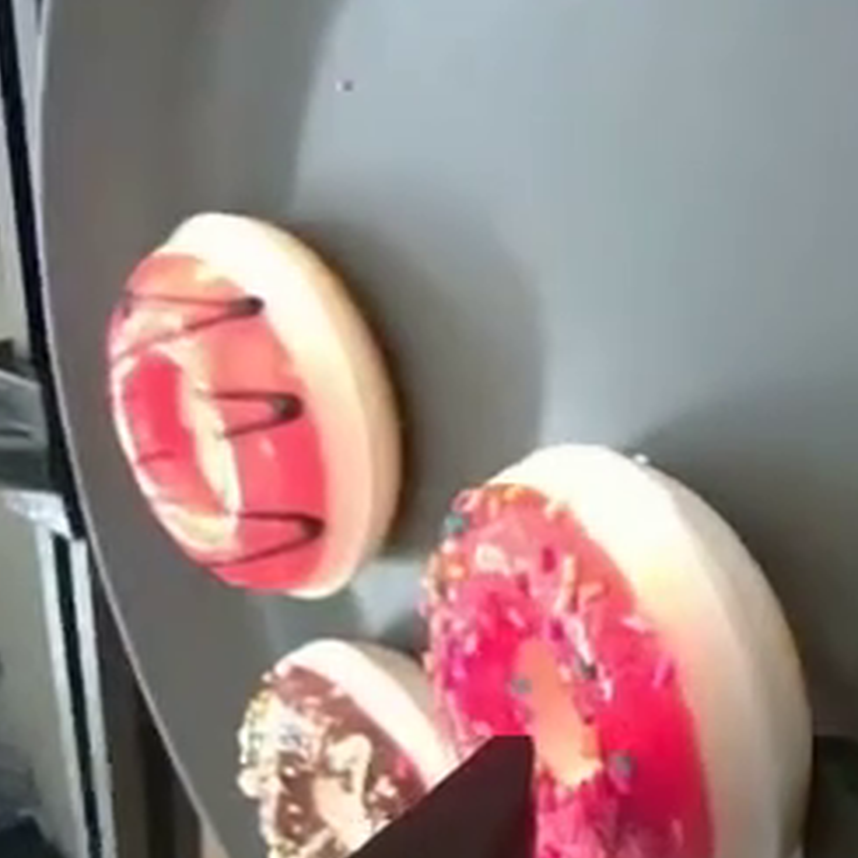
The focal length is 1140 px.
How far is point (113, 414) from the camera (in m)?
0.166
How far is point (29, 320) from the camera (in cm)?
17.6
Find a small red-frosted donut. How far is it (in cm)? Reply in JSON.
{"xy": [257, 432], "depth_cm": 13.5}
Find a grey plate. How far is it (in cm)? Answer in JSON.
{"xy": [607, 169], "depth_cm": 10.6}
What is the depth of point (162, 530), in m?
0.174
